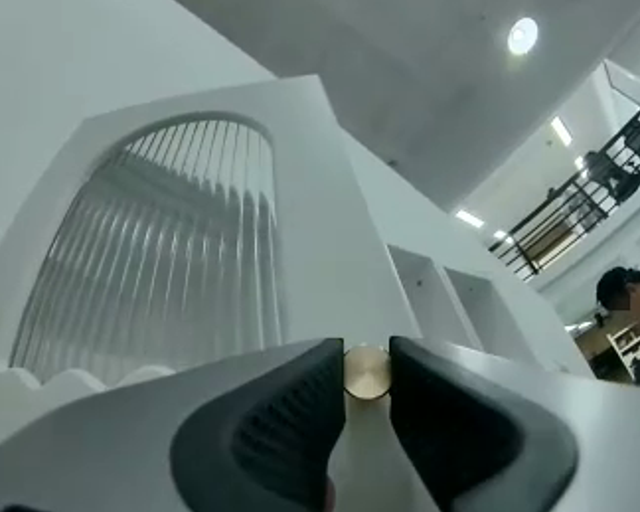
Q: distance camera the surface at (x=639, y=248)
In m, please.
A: ~2.506 meters
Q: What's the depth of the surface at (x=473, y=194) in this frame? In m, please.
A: ~5.559 meters
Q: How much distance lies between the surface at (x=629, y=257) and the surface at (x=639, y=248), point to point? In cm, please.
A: ~18.1 centimeters
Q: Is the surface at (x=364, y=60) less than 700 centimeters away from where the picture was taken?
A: yes
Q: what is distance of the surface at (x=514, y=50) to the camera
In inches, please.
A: ~126.8 inches
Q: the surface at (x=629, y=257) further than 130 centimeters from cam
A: yes
